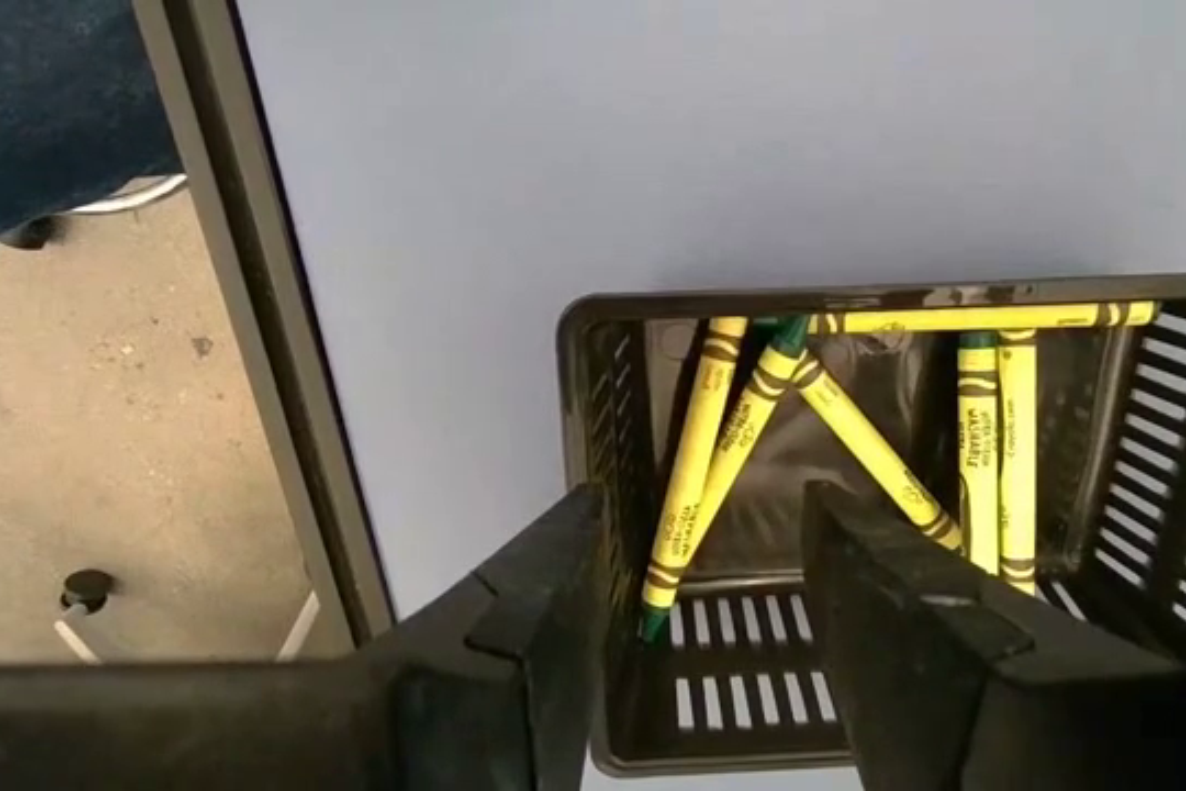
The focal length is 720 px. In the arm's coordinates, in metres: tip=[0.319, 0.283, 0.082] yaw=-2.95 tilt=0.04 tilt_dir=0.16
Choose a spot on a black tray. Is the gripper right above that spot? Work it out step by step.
Black tray: pixel (602, 440)
Where the gripper would land: (703, 375)
Gap right in the picture ≈ -0.021 m
Gap up in the picture ≈ -0.004 m
Picture right, in the arm's axes = (cos(yaw), sin(yaw)) = (cos(-2.95), sin(-2.95)) = (-0.982, -0.190)
Picture up, in the arm's axes = (-sin(yaw), cos(yaw)) = (0.190, -0.982)
Move = gap right · picture right + gap up · picture up = -0.021 · (-0.982, -0.190) + (-0.004) · (0.190, -0.982) = (0.020, 0.008) m
New position = tip + move = (0.319, 0.283) + (0.020, 0.008) = (0.339, 0.291) m
Length of the move = √(0.020² + 0.008²) = 0.022 m
Lined up (within 0.02 m)? 0.022 ≥ 0.02, so no
